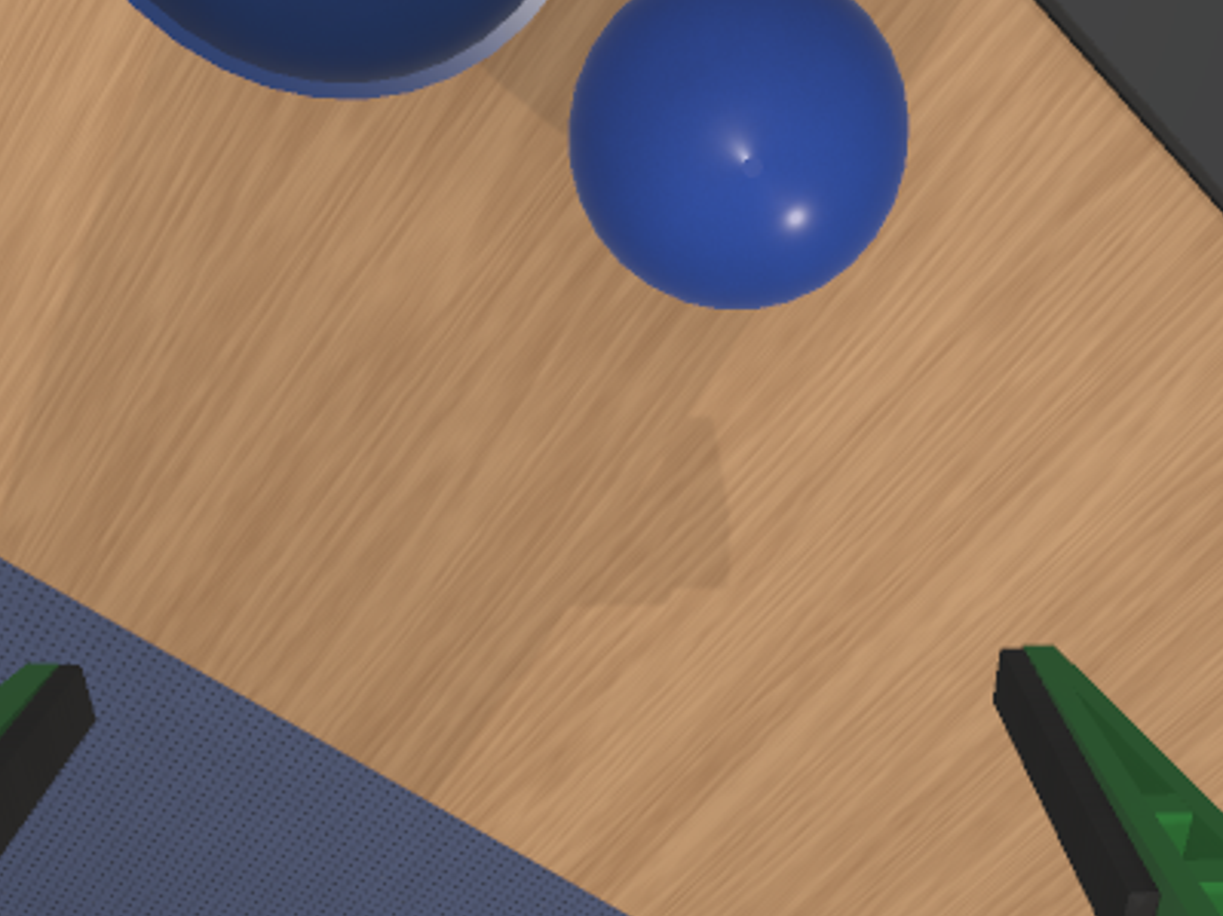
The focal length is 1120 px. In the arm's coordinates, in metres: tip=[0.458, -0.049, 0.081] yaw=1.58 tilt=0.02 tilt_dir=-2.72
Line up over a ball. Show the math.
Ball: at (740, 133)
Where the gripper would land: (601, 278)
Gap right in the picture ≈ 0.027 m
Gap up in the picture ≈ 0.042 m
Picture right, in the arm's axes = (cos(yaw), sin(yaw)) = (cos(1.58), sin(1.58)) = (-0.009, 1.000)
Picture up, in the arm's axes = (-sin(yaw), cos(yaw)) = (-1.000, -0.009)
Move = gap right · picture right + gap up · picture up = 0.027 · (-0.009, 1.000) + 0.042 · (-1.000, -0.009) = (-0.042, 0.027) m
New position = tip + move = (0.458, -0.049) + (-0.042, 0.027) = (0.416, -0.022) m
Length of the move = √((-0.042)² + 0.027²) = 0.050 m
Lined up before moving (within 0.02 m)? 0.050 ≥ 0.02, so no
